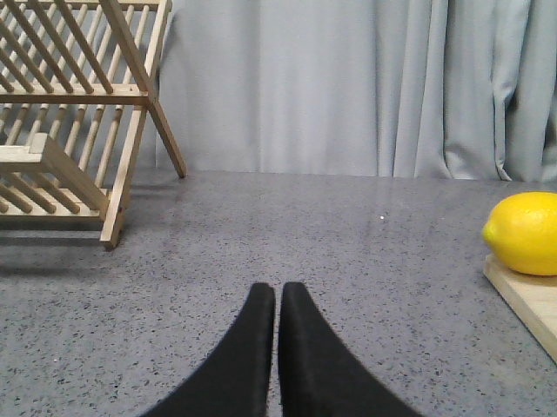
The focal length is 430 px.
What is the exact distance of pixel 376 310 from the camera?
0.32 m

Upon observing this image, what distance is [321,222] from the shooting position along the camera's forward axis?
1.641 feet

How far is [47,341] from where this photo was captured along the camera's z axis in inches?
11.27

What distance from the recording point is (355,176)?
703 millimetres

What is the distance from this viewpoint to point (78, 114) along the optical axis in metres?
0.52

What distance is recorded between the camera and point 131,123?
49.2 cm

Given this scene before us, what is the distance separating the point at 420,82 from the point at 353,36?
124 mm

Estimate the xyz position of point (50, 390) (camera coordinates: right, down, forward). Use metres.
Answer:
(-0.129, 0.112, 0.244)

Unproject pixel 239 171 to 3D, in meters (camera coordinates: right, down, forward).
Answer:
(-0.067, -0.033, 0.725)

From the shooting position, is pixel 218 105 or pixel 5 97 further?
pixel 218 105

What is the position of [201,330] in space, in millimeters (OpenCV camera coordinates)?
(-54, 97, 298)

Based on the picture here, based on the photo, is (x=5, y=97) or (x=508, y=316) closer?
(x=508, y=316)

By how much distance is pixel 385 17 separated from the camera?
2.169ft

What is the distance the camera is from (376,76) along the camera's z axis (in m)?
0.68

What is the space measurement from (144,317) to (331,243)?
203mm

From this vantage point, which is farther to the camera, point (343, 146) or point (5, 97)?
point (343, 146)

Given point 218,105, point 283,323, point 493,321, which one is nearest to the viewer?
point 283,323

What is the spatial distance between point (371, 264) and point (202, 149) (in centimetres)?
41.3

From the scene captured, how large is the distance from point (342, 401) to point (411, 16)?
65.8 cm

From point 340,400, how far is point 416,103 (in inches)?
25.93

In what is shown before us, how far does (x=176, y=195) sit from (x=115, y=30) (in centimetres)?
24.5

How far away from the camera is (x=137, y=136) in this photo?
1.610 ft

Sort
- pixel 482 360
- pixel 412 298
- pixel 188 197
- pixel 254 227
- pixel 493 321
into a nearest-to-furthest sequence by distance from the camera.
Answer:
pixel 482 360 < pixel 493 321 < pixel 412 298 < pixel 254 227 < pixel 188 197
